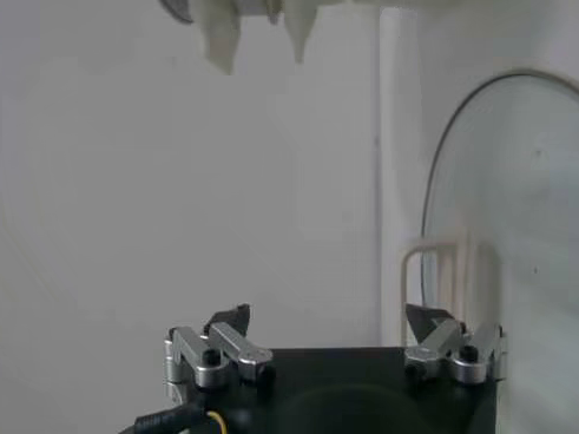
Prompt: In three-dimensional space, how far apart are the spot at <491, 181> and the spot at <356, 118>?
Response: roughly 37 centimetres

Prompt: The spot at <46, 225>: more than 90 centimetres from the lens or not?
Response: no

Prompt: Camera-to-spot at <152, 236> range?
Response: roughly 64 centimetres

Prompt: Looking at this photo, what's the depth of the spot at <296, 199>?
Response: roughly 62 centimetres

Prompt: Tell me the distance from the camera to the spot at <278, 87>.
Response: roughly 60 centimetres

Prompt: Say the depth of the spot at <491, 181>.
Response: roughly 26 centimetres

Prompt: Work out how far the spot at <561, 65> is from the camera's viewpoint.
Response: roughly 19 centimetres

